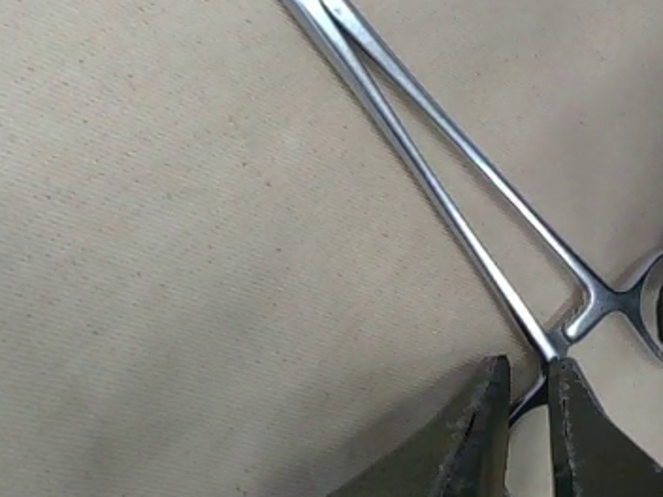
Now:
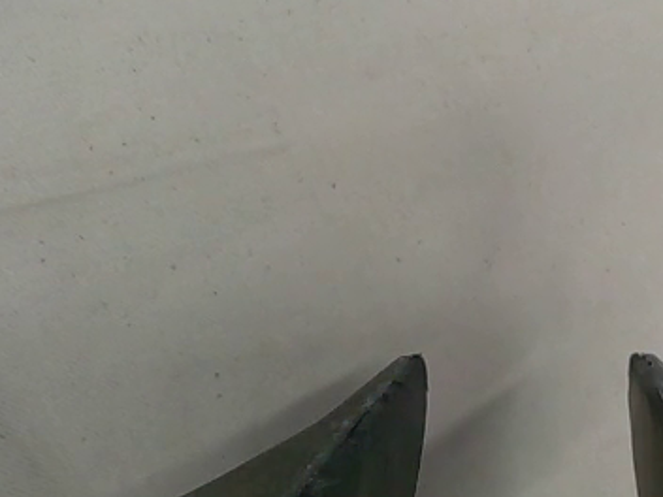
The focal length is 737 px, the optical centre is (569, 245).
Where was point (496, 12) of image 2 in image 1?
[165, 120]
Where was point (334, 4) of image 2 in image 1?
out of view
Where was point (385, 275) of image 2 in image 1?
out of view
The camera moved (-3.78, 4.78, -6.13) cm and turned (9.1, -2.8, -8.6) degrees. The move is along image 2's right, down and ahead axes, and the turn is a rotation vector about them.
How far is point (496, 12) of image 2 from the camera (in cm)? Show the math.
Match in image 1: (165, 120)
Lens distortion: small
With the camera's turn undone = (165, 120) rotated by (-9.1, 2.8, 8.6) degrees = (231, 186)
Disparity in x = 231 − 496 = -265 px
Pixels from centre = 231 − 569 = -338 px
Depth = (focal length × move right − pixels from centre × move ahead) / disparity = (737 × (-3.78) − (-338) × (-6.13)) / (-265) = (-2785.86 − 2071.94) / (-265) = -4857.8 / (-265) = 18.3 cm
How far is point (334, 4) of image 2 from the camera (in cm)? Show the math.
Match in image 1: out of view, so can't triangulate
Depth by eye ≈ 16.0 cm
